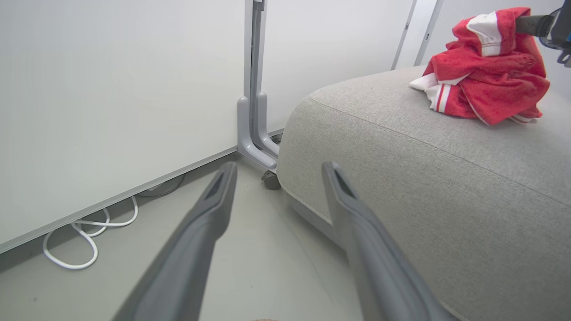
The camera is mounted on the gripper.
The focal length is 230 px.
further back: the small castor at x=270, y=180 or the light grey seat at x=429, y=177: the small castor
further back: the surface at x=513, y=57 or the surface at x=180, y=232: the surface at x=513, y=57
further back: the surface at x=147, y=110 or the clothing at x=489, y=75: the surface at x=147, y=110
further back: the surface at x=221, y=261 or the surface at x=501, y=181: the surface at x=221, y=261
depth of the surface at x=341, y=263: 53 cm
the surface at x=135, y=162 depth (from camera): 52 cm
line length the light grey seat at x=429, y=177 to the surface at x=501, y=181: 8 cm
